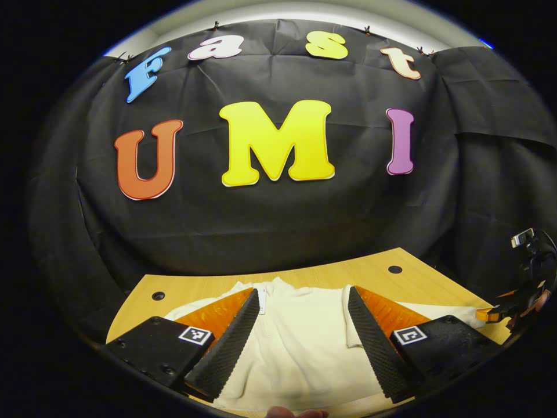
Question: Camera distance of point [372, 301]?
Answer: Point [372, 301] sits about 10.1 cm away.

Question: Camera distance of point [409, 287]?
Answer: Point [409, 287] sits about 41.0 cm away.

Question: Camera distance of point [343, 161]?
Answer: Point [343, 161] sits about 53.9 cm away.

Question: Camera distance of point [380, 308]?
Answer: Point [380, 308] sits about 9.0 cm away.

